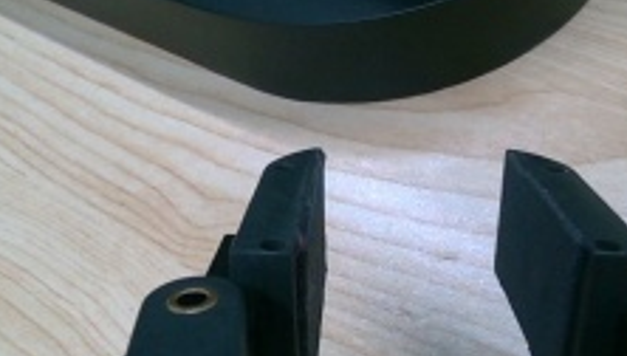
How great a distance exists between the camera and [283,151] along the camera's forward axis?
17.1cm

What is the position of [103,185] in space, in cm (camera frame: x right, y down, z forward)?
(-6.0, 0.2, 18.2)

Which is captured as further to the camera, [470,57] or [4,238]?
[4,238]

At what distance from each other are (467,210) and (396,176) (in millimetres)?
21

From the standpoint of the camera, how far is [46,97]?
0.696 ft

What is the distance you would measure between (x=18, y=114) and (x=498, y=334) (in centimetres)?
16.9

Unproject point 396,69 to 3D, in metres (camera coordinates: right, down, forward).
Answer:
(0.022, -0.028, 0.159)

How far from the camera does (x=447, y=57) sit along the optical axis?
0.158 m

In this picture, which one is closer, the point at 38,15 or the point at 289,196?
the point at 289,196

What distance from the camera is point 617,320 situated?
72 mm

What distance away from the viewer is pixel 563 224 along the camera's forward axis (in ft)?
0.251

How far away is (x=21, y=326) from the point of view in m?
0.161

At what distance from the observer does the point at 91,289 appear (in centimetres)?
16.2

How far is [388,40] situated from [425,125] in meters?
0.026

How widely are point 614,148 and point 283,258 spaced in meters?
0.105

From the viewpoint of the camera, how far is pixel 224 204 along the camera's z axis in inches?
6.52

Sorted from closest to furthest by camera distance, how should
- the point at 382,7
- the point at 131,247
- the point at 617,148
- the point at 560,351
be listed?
the point at 560,351 → the point at 617,148 → the point at 131,247 → the point at 382,7

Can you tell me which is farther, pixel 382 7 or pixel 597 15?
pixel 382 7

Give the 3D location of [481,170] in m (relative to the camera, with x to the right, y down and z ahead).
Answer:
(0.042, -0.002, 0.150)

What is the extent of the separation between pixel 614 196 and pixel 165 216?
114mm

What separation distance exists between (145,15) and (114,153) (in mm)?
44

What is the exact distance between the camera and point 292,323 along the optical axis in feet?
0.244

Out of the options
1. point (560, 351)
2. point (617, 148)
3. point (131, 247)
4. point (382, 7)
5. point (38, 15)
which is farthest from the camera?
point (38, 15)
